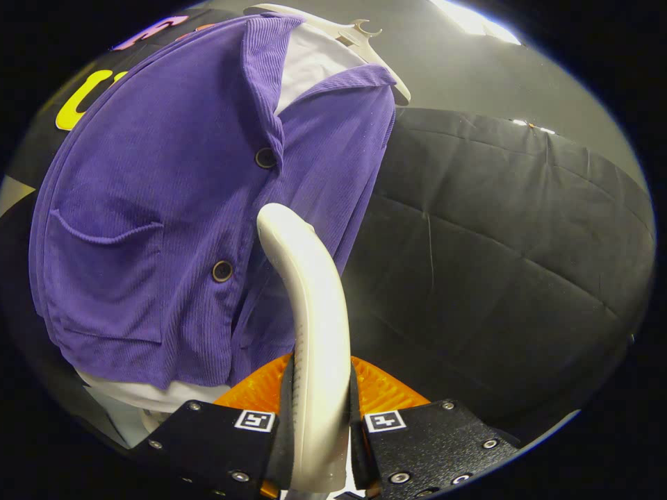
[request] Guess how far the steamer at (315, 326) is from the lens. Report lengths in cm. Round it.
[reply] 11
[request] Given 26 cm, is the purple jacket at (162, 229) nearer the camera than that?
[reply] yes
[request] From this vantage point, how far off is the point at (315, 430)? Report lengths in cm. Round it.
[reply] 7
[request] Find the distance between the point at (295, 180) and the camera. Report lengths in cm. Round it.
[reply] 19
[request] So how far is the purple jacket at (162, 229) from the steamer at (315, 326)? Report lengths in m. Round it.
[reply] 0.13
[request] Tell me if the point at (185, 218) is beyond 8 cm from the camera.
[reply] yes
